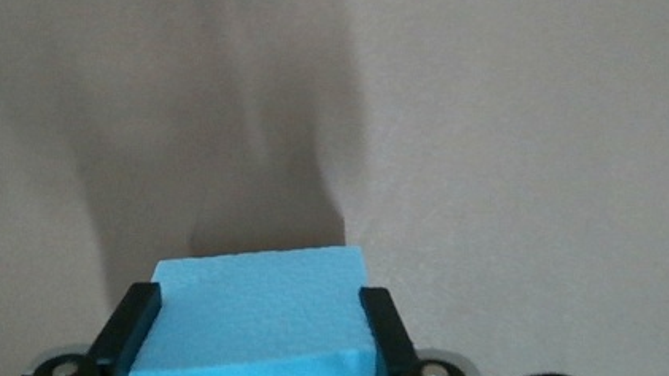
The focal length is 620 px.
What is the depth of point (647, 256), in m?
0.205
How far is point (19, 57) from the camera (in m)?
0.174
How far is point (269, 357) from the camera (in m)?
0.131
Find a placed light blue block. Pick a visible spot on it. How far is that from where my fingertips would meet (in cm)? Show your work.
Where the fingertips would meet: pixel (260, 344), depth ~ 16.4 cm
Placed light blue block: pixel (253, 375), depth ~ 13.0 cm
Ahead = object depth - fingertip depth = 13.0 - 16.4 = -3.4 cm
Right of the fingertips ~ 0.1 cm
Down from the fingertips ~ -0.6 cm
Total distance = sqrt(ahead**2 + right**2 + down**2) = sqrt((-3.4)**2 + 0.1**2 + (-0.6)**2) = 3.5 cm
